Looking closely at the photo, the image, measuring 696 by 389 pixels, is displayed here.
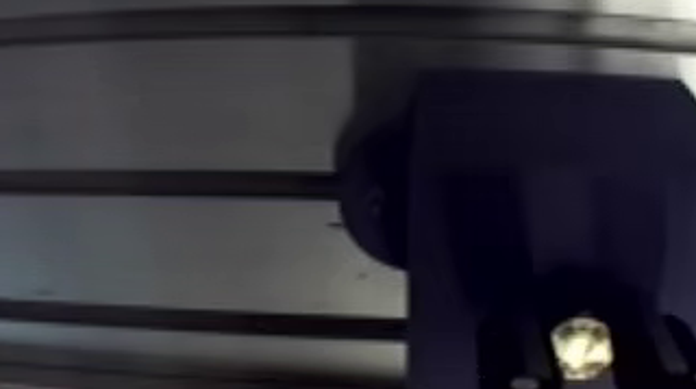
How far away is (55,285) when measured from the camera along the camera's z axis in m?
0.274

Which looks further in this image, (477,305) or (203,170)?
(203,170)

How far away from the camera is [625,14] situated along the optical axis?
215 millimetres

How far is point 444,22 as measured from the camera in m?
0.227

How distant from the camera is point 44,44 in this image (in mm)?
238

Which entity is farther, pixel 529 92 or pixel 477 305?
pixel 529 92

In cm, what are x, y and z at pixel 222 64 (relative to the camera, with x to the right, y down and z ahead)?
(-3.6, -3.7, 23.5)

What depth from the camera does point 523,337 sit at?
0.154 m

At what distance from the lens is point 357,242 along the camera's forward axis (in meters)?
0.244

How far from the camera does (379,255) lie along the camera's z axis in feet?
0.801

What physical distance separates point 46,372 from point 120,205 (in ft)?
0.262

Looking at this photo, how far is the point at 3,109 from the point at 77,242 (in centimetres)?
5.0

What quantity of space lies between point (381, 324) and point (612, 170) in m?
0.126

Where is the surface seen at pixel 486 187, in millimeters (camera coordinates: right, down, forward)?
(28, -1, 167)

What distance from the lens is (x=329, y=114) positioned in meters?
0.237

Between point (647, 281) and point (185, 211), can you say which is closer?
point (647, 281)

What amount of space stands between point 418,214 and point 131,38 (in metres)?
0.112
